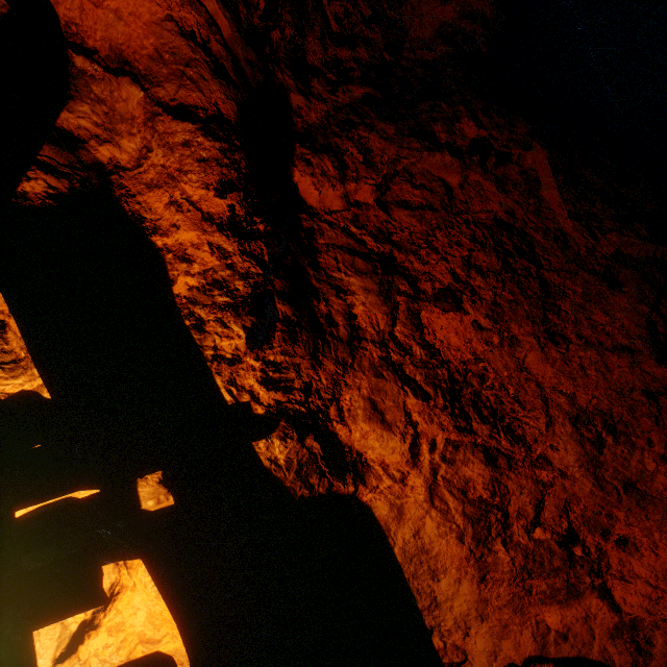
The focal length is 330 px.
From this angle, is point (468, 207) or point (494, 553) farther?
point (468, 207)

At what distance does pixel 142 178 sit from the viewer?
2.00m

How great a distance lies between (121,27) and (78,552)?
2525 mm

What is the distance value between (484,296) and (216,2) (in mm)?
2257

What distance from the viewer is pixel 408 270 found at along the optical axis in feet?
7.32

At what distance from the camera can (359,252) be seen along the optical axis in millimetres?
2230

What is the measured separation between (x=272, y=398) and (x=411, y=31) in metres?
2.76

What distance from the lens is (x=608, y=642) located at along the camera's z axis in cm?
183

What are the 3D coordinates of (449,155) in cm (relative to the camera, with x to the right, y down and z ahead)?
(80, -123, 230)

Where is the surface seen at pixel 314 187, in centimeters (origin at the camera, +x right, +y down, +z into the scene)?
(-13, -99, 224)

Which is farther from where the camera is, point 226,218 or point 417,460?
point 417,460

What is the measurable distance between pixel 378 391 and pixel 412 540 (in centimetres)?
97

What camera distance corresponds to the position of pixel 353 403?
6.90 feet

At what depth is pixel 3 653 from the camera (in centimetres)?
122

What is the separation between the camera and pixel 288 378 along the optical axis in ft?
6.39

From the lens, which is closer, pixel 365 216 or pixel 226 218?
pixel 226 218

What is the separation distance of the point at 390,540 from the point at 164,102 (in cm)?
291

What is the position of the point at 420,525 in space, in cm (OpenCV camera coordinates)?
(55, 122, 211)

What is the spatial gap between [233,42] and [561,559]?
3542 mm

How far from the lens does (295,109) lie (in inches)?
88.1

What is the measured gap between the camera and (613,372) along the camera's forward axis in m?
2.09
